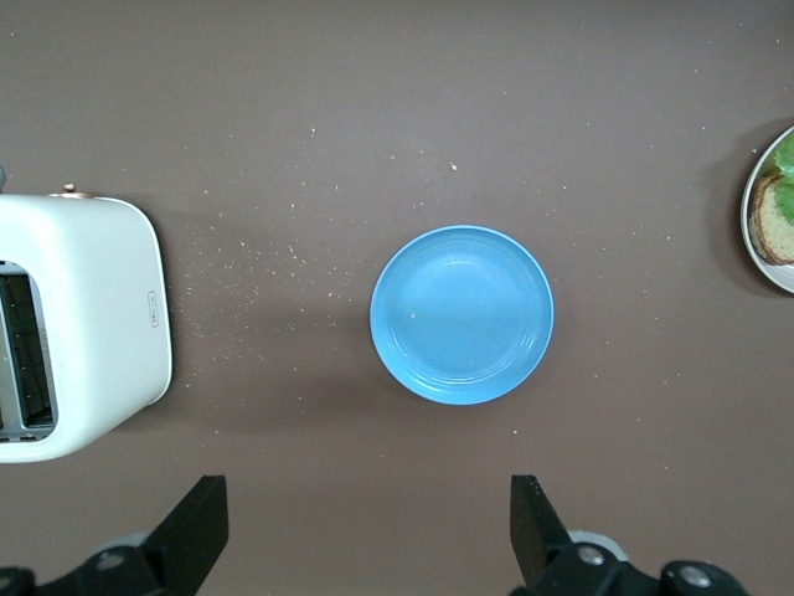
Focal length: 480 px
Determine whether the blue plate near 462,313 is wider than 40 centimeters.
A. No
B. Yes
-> A.
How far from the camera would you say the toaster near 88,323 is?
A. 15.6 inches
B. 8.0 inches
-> A.
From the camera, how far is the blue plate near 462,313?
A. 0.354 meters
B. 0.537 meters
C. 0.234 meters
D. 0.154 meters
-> B.
